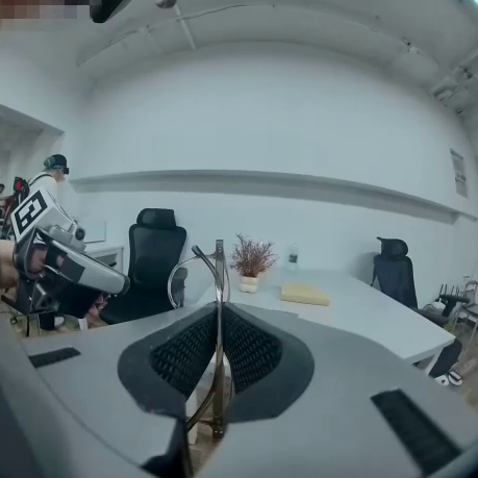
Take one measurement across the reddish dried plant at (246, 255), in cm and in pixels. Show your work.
Actual size ~ 21.0 cm
Edges: (232, 252), (273, 263)
Size in pixels = sqrt((273 - 232)**2 + (263 - 252)**2) = 42 px
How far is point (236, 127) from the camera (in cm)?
117.5
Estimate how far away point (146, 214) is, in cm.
133.2
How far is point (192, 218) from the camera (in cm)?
139.9
